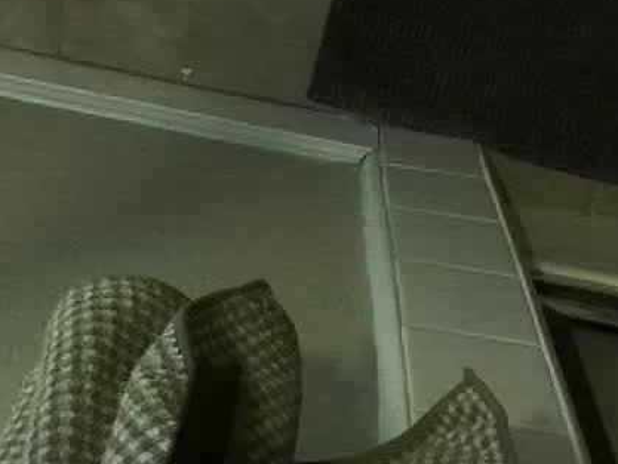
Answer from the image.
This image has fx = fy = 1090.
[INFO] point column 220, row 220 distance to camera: 951 millimeters
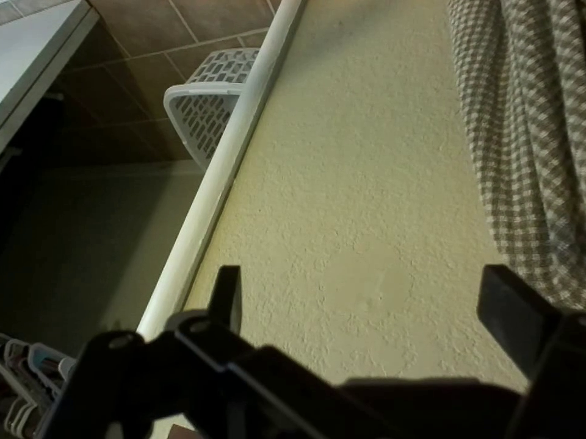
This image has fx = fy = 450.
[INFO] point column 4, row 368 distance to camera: 1239 millimeters
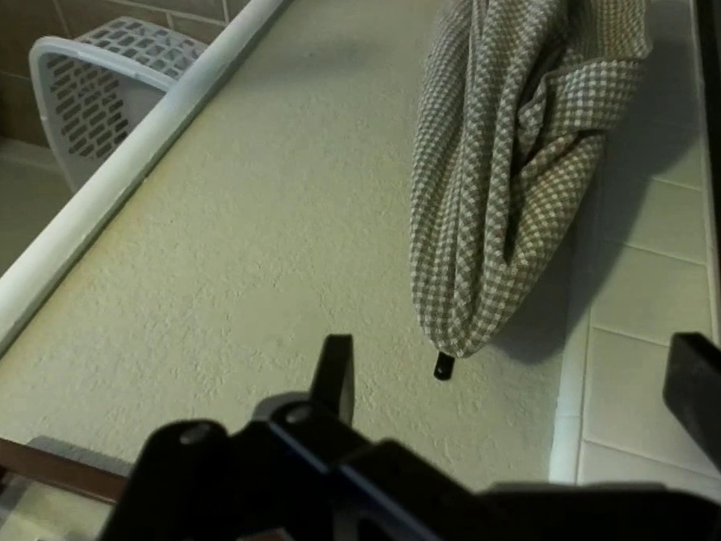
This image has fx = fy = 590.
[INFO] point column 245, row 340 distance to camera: 505 millimeters
